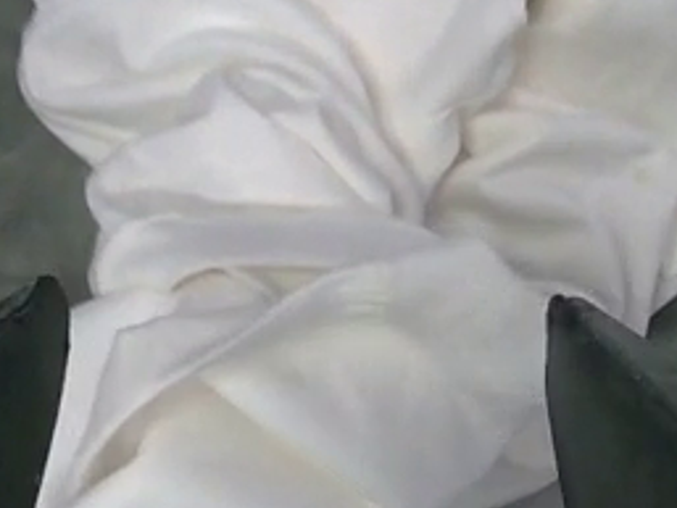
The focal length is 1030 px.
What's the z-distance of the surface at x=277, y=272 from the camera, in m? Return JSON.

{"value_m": 0.266}

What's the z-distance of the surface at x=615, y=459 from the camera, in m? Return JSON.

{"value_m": 0.115}

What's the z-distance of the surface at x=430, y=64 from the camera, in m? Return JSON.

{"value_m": 0.307}

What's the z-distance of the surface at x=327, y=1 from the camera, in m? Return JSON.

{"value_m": 0.322}

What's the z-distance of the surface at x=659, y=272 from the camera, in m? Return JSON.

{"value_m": 0.324}

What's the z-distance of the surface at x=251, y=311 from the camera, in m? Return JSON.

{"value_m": 0.250}

